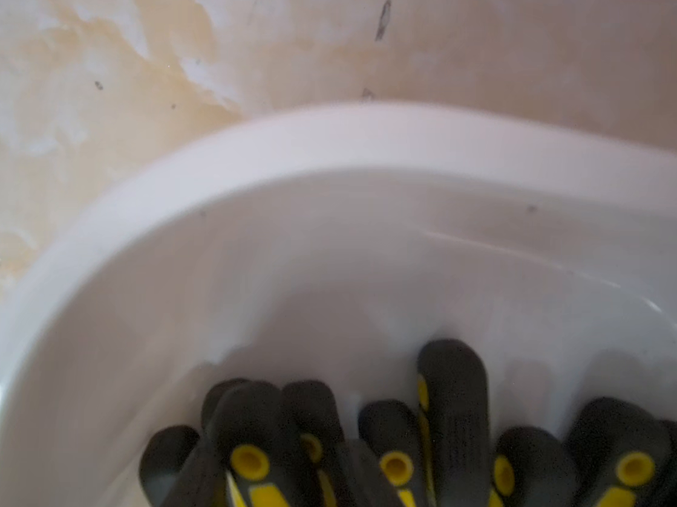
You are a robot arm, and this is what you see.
The scene depth at the point at x=601, y=300 is 11.8 centimetres.
From where the picture was taken, the point at x=370, y=274 is about 11.0 centimetres away.
The 3D distance between the point at x=607, y=439 and the point at x=586, y=338 comes to 2.3 centimetres.
The point at x=385, y=291 is at a depth of 11.2 centimetres.
The direct distance between the point at x=385, y=291 and the point at x=370, y=274 works out to 0.6 centimetres.
The image puts the point at x=586, y=338 at a depth of 12.0 centimetres.
